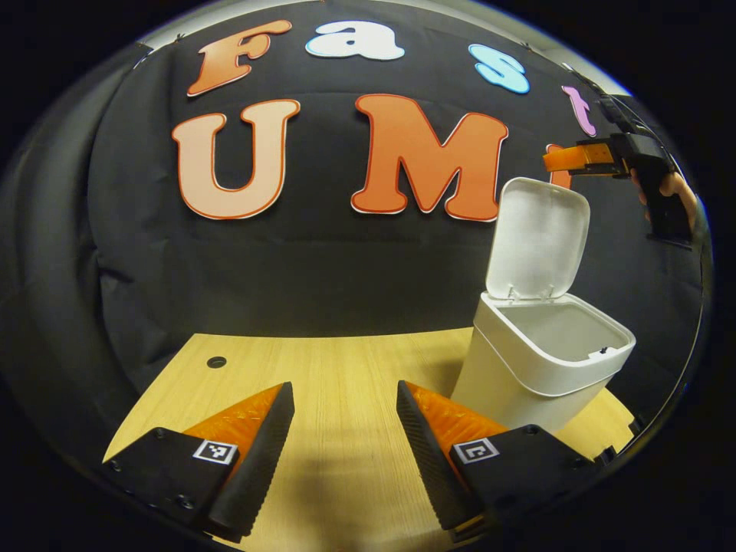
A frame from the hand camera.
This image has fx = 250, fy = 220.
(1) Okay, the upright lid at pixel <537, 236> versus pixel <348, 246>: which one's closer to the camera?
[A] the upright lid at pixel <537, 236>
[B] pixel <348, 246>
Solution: [A] the upright lid at pixel <537, 236>
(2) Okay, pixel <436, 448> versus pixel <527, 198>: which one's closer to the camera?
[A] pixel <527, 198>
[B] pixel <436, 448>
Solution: [B] pixel <436, 448>
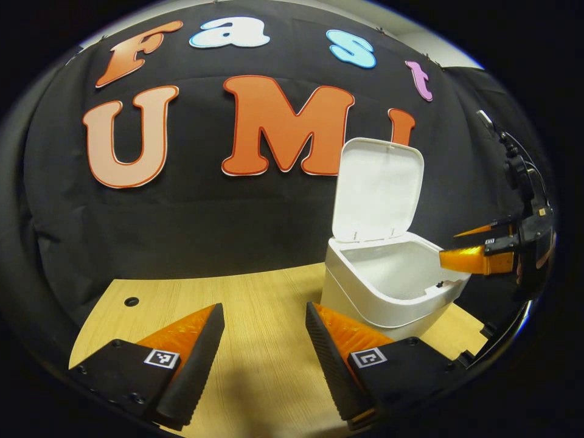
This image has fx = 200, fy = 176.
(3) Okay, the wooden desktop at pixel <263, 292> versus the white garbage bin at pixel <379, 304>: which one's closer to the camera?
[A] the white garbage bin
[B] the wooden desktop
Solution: [A] the white garbage bin
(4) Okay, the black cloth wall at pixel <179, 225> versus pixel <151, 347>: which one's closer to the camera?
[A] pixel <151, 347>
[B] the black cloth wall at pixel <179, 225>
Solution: [A] pixel <151, 347>
